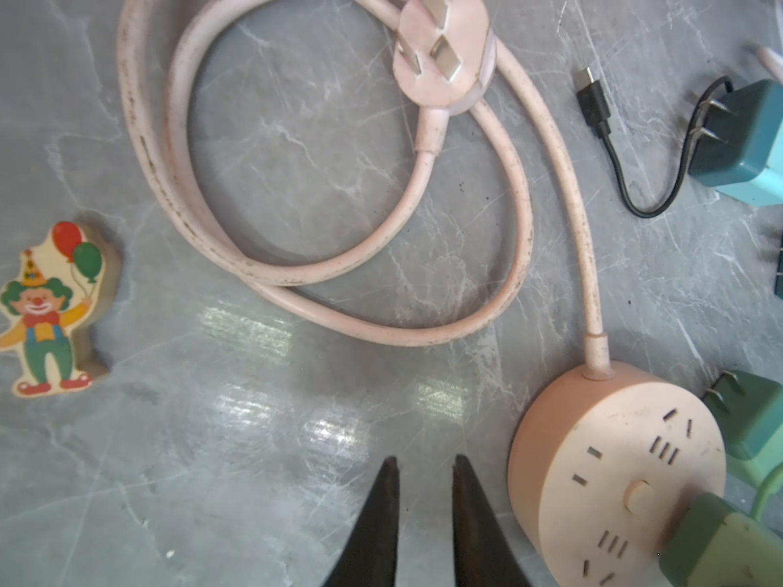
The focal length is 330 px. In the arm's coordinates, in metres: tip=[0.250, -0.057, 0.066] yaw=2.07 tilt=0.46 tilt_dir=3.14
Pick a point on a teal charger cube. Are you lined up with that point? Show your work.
Teal charger cube: pixel (759, 164)
Going straight down, the gripper lands at: (394, 399)
Error right in the picture ≈ 0.163 m
Error up in the picture ≈ 0.099 m
Picture right, in the arm's axes = (cos(yaw), sin(yaw)) = (cos(2.07), sin(2.07)) = (-0.479, 0.878)
Picture up, in the arm's axes = (-sin(yaw), cos(yaw)) = (-0.878, -0.479)
Move = error right × picture right + error up × picture up = 0.163 × (-0.479, 0.878) + 0.099 × (-0.878, -0.479) = (-0.165, 0.096) m
Target = tip + move = (0.250, -0.057) + (-0.165, 0.096) = (0.085, 0.039) m
Distance to move = √((-0.165)² + 0.096²) = 0.191 m
Lined up (within 0.02 m)? 0.191 ≥ 0.02, so no
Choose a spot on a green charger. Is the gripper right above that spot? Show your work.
Green charger: pixel (749, 402)
Going straight down, the gripper lands at: (394, 399)
Error right in the picture ≈ 0.181 m
Error up in the picture ≈ -0.010 m
Picture right, in the arm's axes = (cos(yaw), sin(yaw)) = (cos(2.07), sin(2.07)) = (-0.479, 0.878)
Picture up, in the arm's axes = (-sin(yaw), cos(yaw)) = (-0.878, -0.479)
Move = error right × picture right + error up × picture up = 0.181 × (-0.479, 0.878) + (-0.010) × (-0.878, -0.479) = (-0.078, 0.164) m
Target = tip + move = (0.250, -0.057) + (-0.078, 0.164) = (0.172, 0.107) m
Distance to move = √((-0.078)² + 0.164²) = 0.182 m
Lined up (within 0.02 m)? 0.182 ≥ 0.02, so no
